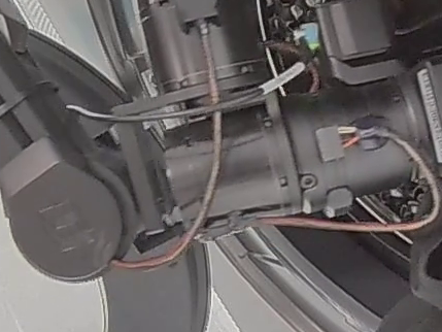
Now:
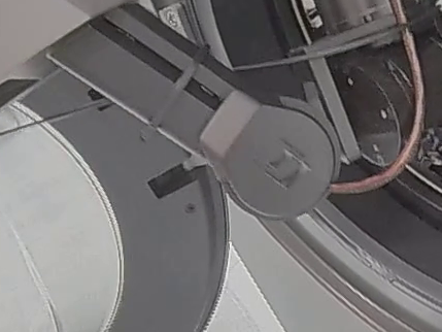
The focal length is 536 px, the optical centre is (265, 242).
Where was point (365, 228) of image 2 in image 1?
[333, 279]
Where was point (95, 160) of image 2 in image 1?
hidden
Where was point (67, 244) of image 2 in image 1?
[53, 297]
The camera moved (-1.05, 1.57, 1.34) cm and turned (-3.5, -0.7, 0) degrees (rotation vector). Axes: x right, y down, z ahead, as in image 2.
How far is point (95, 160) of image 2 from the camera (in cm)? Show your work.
Same point in image 1: hidden, so can't triangulate
Estimated depth ≈ 35.6 cm
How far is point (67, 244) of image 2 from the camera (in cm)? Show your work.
Same point in image 1: (53, 297)
Lens distortion: too large to triangulate
Estimated depth ≈ 37.8 cm
